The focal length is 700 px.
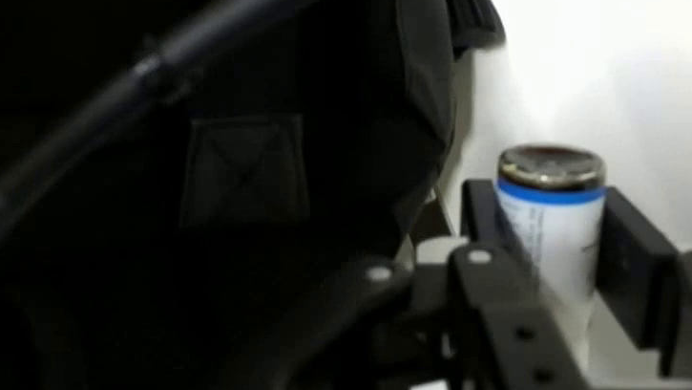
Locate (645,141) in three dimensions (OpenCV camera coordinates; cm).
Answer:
(13.0, -2.3, 29.1)

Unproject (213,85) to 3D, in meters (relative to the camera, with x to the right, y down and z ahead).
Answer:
(-0.041, -0.034, 0.223)

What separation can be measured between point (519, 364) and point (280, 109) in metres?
0.161

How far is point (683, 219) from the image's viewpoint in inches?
11.36

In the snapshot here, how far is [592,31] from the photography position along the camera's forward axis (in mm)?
295

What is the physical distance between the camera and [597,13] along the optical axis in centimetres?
29.4

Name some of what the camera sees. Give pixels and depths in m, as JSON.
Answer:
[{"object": "black backpack", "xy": [92, 41], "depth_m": 0.193}, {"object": "small bottle", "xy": [555, 209], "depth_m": 0.155}]

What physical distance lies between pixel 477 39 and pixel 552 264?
16.5 centimetres

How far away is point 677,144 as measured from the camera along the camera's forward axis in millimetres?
287

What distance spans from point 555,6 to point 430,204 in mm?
105

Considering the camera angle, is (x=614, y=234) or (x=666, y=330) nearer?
(x=666, y=330)

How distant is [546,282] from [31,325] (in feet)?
0.380

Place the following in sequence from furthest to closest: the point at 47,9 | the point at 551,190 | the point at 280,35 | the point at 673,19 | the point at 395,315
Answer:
the point at 673,19
the point at 280,35
the point at 47,9
the point at 551,190
the point at 395,315

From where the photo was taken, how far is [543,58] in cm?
30.1

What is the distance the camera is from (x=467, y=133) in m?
0.314

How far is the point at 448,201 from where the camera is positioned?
319 millimetres

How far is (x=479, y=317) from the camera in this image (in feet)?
0.333

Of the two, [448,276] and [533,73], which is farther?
[533,73]
